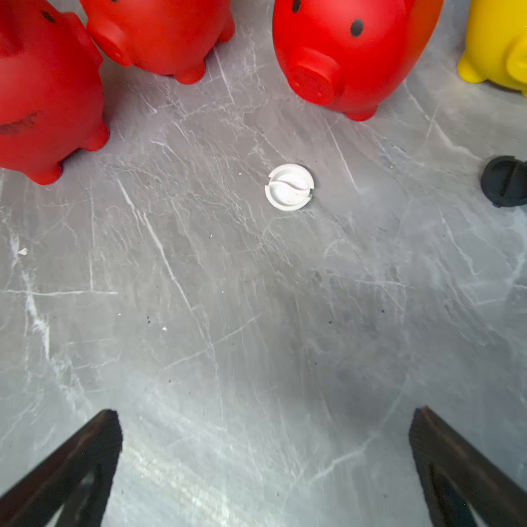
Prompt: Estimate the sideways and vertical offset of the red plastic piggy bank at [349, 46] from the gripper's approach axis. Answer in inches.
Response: Right 1.8 inches, up 4.4 inches.

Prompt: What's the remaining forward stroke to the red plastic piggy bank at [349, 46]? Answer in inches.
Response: Approx. 5.3 inches.

